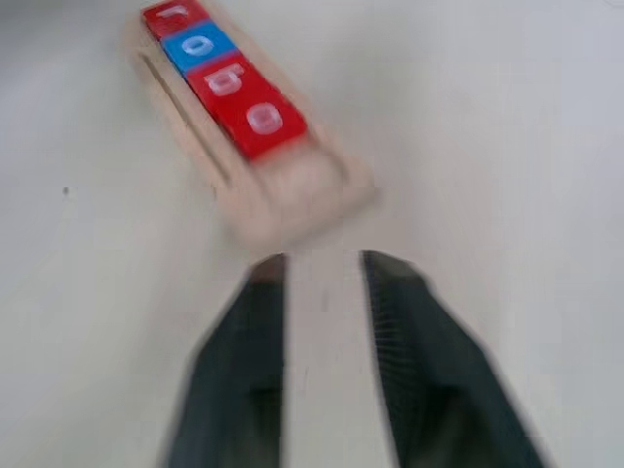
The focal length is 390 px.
In this picture, how far from the camera is the spot at (387, 356)? roughly 7.5 cm
Which of these is closer to the viewer: the spot at (332, 235) or the spot at (324, 134)? the spot at (332, 235)
Need the farther of the spot at (204, 89) and the spot at (384, 295) from the camera. the spot at (204, 89)
Straight-line distance, the spot at (384, 295) to the spot at (204, 89)? roughly 15.8 cm
How distant is the spot at (387, 356) from the spot at (206, 100)? roughly 15.9 cm
